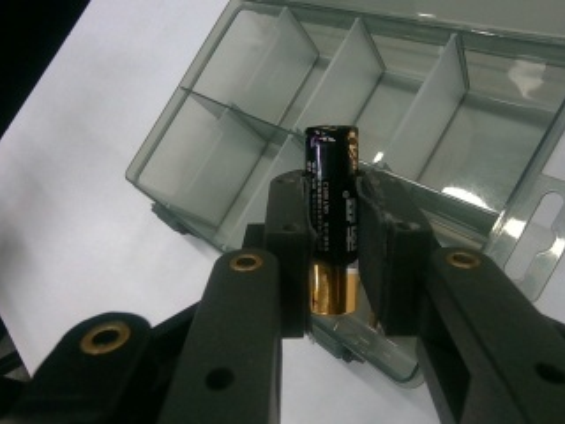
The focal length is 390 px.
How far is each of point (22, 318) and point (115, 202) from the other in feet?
0.410

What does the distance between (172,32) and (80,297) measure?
233 millimetres

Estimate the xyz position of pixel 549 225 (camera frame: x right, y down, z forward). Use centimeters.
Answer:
(11.0, 0.5, 15.1)

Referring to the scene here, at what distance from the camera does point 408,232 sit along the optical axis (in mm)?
72

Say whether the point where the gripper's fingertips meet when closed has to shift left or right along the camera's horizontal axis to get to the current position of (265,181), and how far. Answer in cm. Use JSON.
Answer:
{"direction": "left", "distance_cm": 2.2}

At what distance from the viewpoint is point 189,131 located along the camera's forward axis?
0.241 meters

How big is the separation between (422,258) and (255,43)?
206 mm

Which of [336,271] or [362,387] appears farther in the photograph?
[362,387]

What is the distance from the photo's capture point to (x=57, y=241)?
32.8cm

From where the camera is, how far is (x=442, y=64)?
0.153 m

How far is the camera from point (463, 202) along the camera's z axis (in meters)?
0.131

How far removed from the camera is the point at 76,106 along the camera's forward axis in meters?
0.386

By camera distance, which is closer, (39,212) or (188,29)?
(188,29)

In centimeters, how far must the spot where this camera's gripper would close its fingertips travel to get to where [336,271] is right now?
2.2

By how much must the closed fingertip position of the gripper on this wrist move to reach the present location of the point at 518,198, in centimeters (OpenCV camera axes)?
(6.4, -1.1, 1.1)

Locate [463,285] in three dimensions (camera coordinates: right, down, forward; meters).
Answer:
(0.031, 0.012, 0.064)

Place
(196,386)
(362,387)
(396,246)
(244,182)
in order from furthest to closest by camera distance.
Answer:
(244,182)
(362,387)
(396,246)
(196,386)

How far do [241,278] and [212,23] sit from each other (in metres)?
0.303

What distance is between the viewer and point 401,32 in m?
0.170

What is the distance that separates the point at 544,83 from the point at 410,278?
14.8cm

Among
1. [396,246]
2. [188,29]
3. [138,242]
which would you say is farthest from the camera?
[188,29]

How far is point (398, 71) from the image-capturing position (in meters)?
0.207

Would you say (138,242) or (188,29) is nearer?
(138,242)

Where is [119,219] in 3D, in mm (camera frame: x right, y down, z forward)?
(-122, 6, 295)

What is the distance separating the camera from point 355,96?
203mm

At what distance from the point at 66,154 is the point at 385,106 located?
304 mm

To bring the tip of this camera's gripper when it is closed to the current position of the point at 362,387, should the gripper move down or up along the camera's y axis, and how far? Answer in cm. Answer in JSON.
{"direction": "down", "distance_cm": 7.1}
